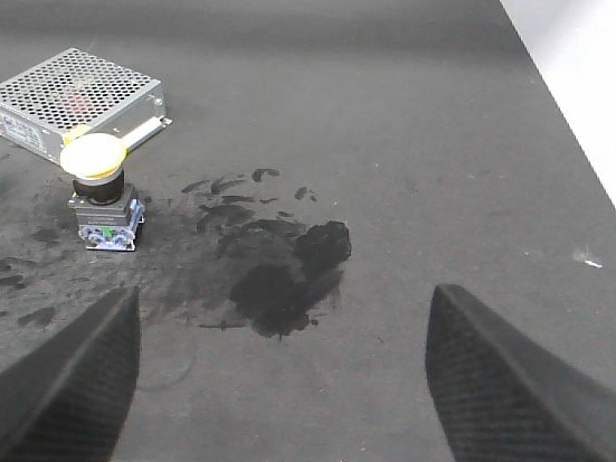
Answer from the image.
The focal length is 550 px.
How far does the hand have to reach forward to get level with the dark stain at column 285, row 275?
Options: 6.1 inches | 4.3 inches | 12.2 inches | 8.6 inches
8.6 inches
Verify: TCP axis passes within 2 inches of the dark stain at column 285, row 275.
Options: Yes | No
No
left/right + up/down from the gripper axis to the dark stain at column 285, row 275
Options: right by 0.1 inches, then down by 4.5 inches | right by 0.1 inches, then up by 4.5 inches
right by 0.1 inches, then down by 4.5 inches
